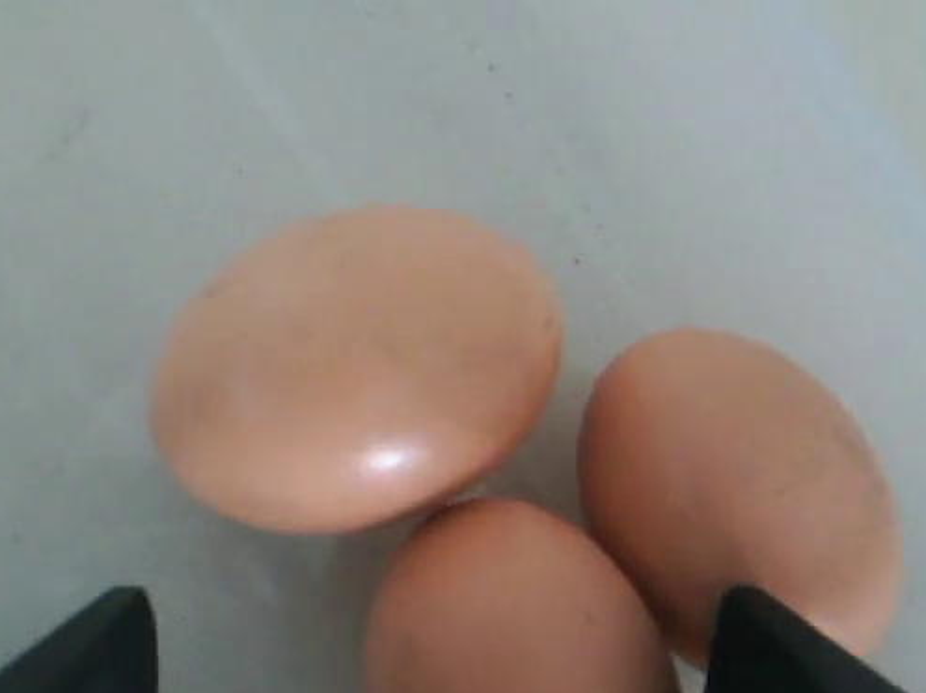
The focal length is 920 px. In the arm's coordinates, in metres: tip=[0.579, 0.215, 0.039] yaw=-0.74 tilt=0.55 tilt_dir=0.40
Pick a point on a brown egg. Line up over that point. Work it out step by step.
Brown egg: at (367, 362)
Where the gripper would land: (449, 653)
Gap right in the picture: about -0.014 m
Gap up in the picture: about 0.036 m
Picture right, in the arm's axes = (cos(yaw), sin(yaw)) = (cos(-0.74), sin(-0.74)) = (0.738, -0.674)
Picture up, in the arm's axes = (-sin(yaw), cos(yaw)) = (0.674, 0.738)
Move = gap right * picture right + gap up * picture up = -0.014 * (0.738, -0.674) + 0.036 * (0.674, 0.738) = (0.014, 0.036) m
New position = tip + move = (0.579, 0.215) + (0.014, 0.036) = (0.593, 0.251) m
Length of the move = sqrt(0.014^2 + 0.036^2) = 0.039 m
Lined up before the move (within 0.02 m)? 0.039 >= 0.02, so no
